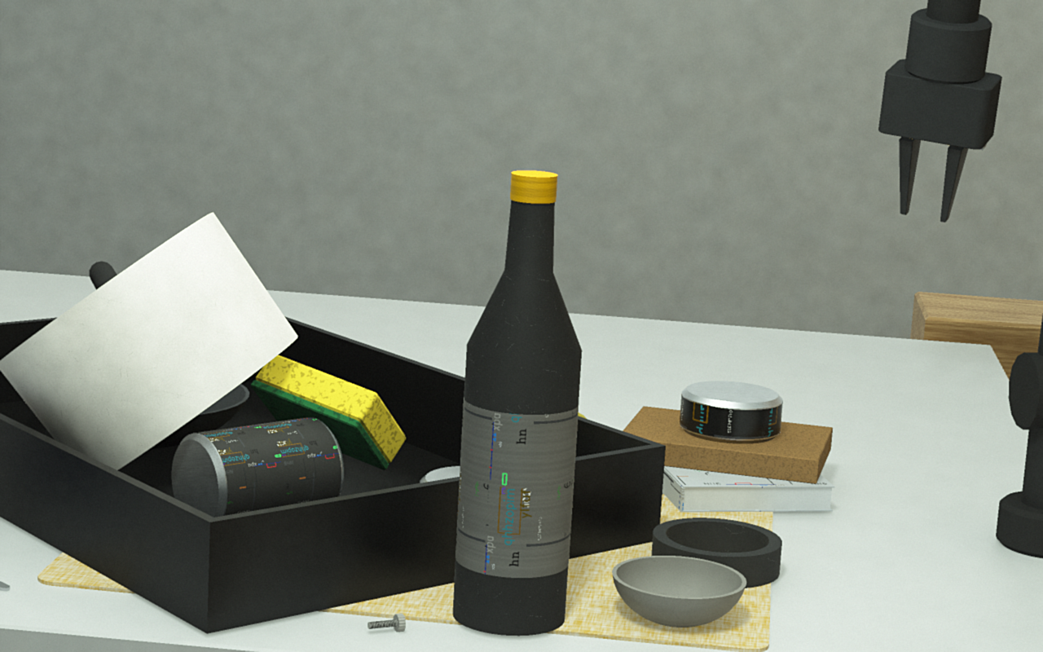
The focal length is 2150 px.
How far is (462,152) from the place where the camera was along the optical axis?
4.994 metres

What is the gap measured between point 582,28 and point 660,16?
0.181 meters

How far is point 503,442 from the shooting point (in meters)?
1.386

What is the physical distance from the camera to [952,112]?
1896 mm

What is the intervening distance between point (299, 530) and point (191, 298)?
0.232 m

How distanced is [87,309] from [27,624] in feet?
0.833

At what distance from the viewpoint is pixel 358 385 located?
1.911 m

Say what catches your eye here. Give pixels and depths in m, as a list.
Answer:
- sponge (332, 407): 1.616 m
- bottle (519, 434): 1.383 m

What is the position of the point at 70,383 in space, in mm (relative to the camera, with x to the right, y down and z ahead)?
(-327, 42, 1554)

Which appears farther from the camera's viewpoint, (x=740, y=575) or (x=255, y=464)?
(x=255, y=464)

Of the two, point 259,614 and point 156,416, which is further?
point 156,416

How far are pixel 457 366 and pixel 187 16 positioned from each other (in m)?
2.944

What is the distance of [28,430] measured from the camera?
155.9 centimetres

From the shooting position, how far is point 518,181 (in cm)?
137.7

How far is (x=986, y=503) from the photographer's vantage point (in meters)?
1.801

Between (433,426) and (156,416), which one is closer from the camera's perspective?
(156,416)

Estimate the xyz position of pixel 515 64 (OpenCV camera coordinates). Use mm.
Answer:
(-14, -603, 4950)

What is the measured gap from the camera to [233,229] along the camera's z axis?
504.7 cm
